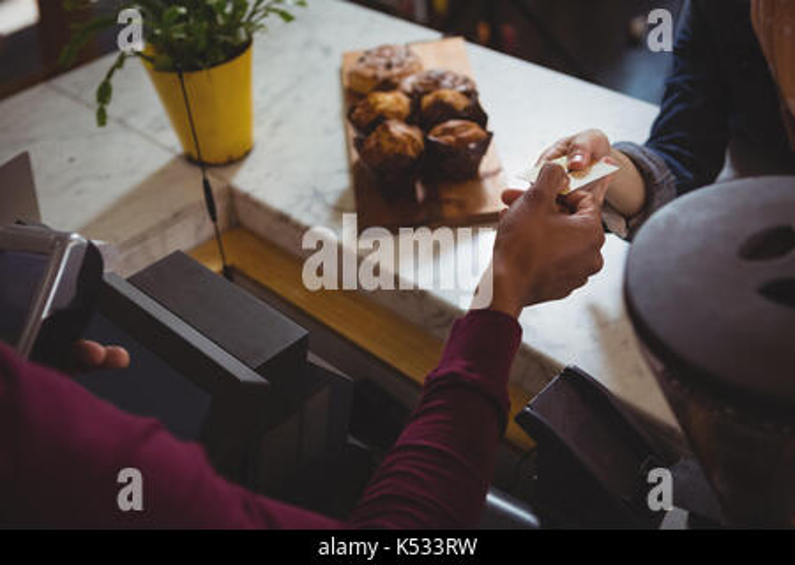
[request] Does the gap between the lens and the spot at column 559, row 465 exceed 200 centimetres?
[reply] No
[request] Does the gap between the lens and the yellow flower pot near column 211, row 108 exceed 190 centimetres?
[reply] No
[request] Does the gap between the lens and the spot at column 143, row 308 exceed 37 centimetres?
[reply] Yes
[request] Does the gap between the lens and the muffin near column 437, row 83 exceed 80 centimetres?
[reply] Yes
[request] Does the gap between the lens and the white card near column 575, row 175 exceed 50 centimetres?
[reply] Yes
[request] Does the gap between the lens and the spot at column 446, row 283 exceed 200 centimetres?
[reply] No
